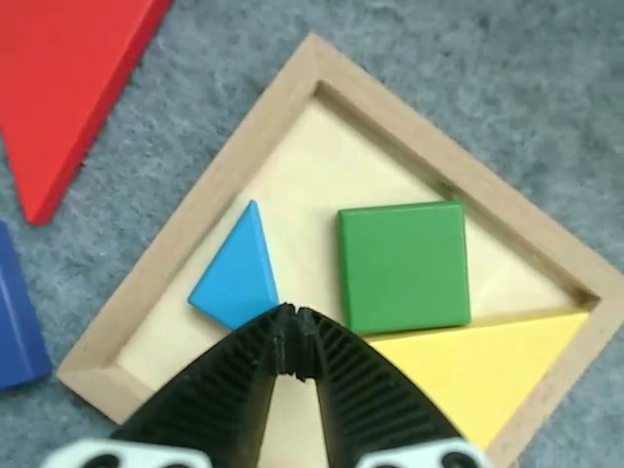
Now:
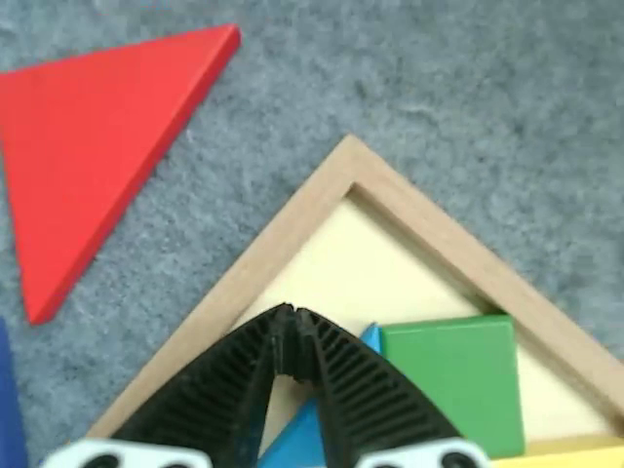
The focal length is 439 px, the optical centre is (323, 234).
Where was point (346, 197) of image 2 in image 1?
[314, 96]
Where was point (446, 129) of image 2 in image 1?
[411, 24]
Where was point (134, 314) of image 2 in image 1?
[125, 215]
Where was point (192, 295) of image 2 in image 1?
[177, 196]
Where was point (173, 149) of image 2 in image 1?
[145, 57]
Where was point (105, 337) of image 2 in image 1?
[101, 237]
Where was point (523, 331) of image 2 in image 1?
[483, 215]
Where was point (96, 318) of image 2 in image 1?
[90, 220]
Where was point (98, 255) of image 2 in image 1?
[86, 162]
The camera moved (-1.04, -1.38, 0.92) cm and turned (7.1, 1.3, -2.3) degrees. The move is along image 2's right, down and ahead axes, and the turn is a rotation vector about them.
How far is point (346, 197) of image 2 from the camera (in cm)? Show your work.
In image 1: (314, 96)
Lens distortion: small
Corrected for the turn = (314, 96) rotated by (-7.1, -1.3, 2.3) degrees = (309, 153)
Disparity in y = 153 - 197 = -44 px
Pixels from centre = 153 - 234 = -81 px
Depth = (focal length * move down - pixels from centre * move ahead) / disparity = (439 * (-1.38) - (-81) * 0.92) / (-44) = (-605.82 - (-74.52)) / (-44) = -531.3 / (-44) = 12.1 cm
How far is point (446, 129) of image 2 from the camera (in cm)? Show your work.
In image 1: (411, 24)
Lens distortion: small
Corrected for the turn = (411, 24) rotated by (-7.1, -1.3, 2.3) degrees = (404, 91)
Disparity in x = 404 - 446 = -42 px
Pixels from centre = 404 - 323 = 81 px
Depth = (focal length * move right - pixels from centre * move ahead) / disparity = (439 * (-1.04) - 81 * 0.92) / (-42) = (-456.56 - 74.52) / (-42) = -531.08 / (-42) = 12.6 cm
